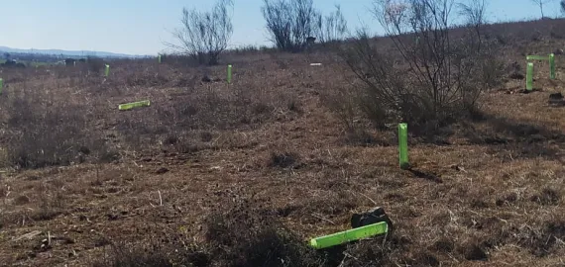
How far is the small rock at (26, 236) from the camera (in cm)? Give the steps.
Edges: (15, 241), (42, 231)
Real span ≈ 22.8 cm
Span in pixels = √((42 - 15)² + (241 - 231)²) = 29 px
Focal length ≈ 550 px
Distance from the camera = focal length × real span / span in pixels = 550 × 22.8 / 29 = 432.4 cm
